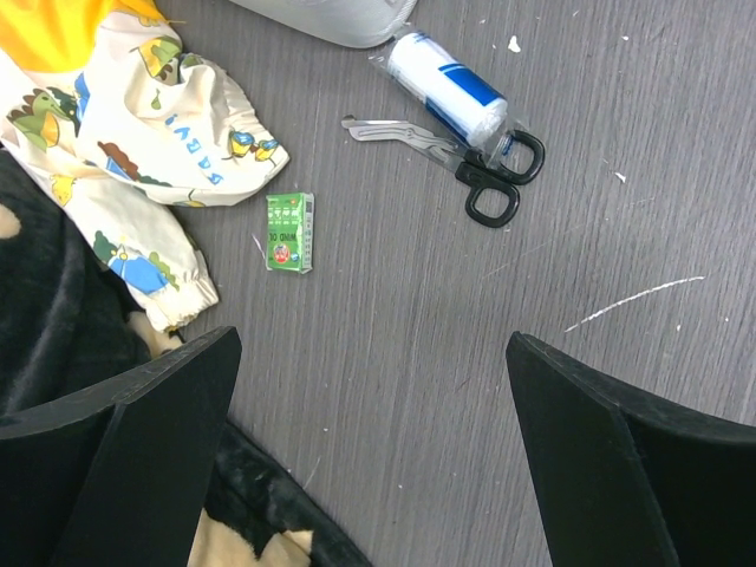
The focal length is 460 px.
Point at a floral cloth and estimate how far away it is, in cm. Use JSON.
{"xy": [131, 118], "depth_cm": 33.4}
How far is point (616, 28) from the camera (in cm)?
26.7
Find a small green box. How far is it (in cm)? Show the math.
Location: (289, 232)
Endpoints: (288, 270), (290, 194)
Apparent span = √((290 - 288)² + (270 - 194)²) = 76 px
True span ≈ 5.8 cm
Distance = focal length · true span / apparent span = 460 · 5.8 / 76 = 35.1 cm
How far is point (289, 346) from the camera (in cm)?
38.2
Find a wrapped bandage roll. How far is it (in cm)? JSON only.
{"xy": [449, 89], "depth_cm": 27.9}
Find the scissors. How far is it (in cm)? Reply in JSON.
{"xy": [473, 165], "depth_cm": 30.4}
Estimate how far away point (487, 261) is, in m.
0.308
